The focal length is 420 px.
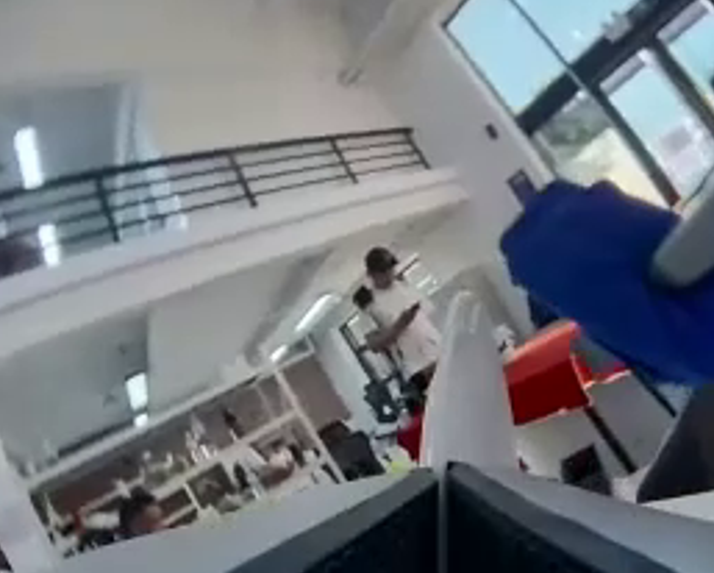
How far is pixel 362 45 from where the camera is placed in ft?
17.252

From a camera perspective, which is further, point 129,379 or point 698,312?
point 129,379

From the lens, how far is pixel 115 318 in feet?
9.723

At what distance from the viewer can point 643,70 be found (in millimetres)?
3406

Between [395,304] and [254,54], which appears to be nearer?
[395,304]

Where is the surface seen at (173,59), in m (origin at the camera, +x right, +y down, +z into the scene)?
(-2.167, -2.532, 4.364)

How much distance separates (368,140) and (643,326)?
5.487 meters

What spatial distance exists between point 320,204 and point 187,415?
7.325 ft

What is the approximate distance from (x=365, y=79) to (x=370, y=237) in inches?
108.16

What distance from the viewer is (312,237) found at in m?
3.986

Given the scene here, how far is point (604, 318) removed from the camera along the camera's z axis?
19.4 cm

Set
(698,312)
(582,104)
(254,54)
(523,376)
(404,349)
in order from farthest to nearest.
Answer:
(254,54)
(582,104)
(404,349)
(523,376)
(698,312)

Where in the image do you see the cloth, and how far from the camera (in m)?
(637,282), 0.185 m

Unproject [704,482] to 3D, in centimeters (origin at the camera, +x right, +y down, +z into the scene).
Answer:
(49.1, 30.0, 46.1)

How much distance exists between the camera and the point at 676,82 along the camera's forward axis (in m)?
3.183

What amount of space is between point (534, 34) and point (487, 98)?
96.4 centimetres

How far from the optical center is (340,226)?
418.7cm

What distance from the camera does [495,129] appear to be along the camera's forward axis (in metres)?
4.693
